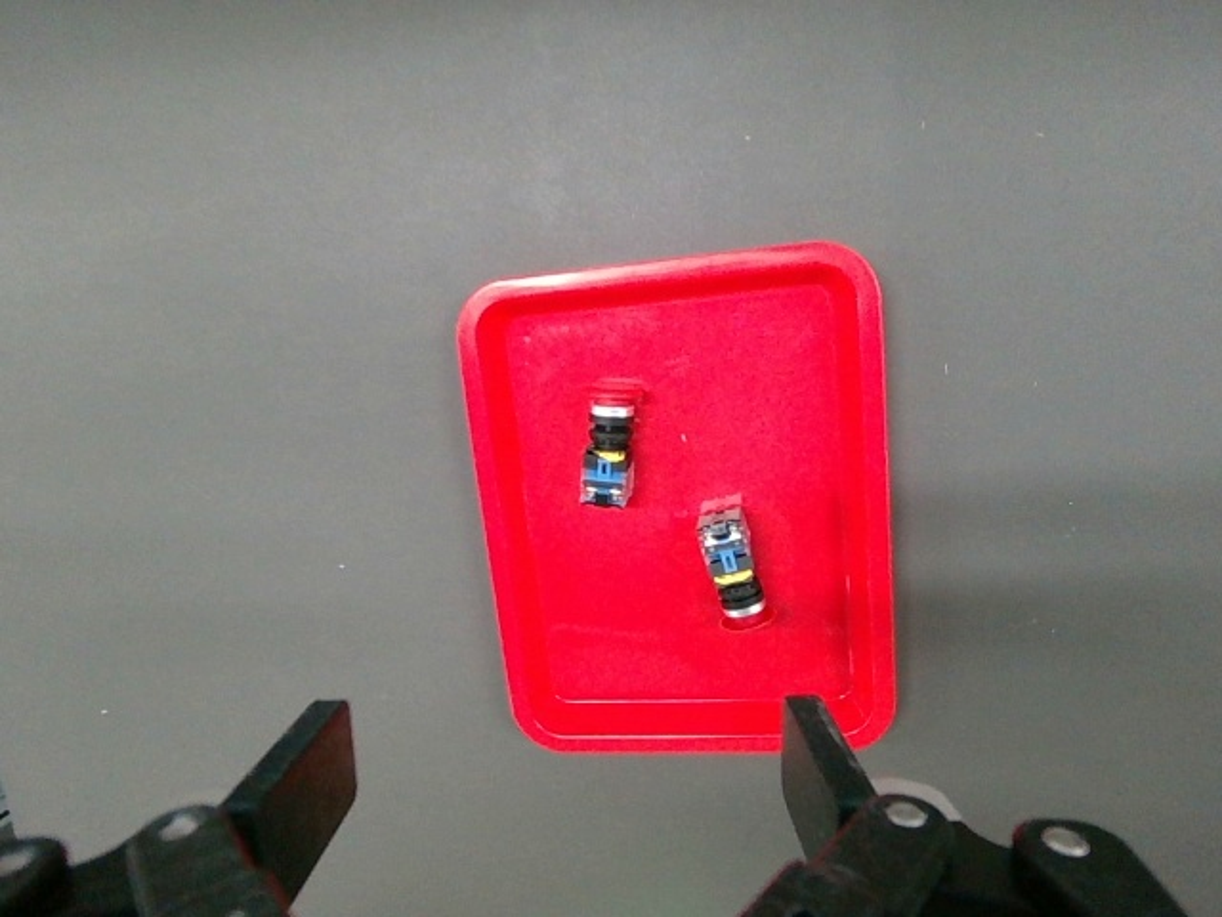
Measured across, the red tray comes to 0.26 metres.
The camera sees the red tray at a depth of 0.48 metres.
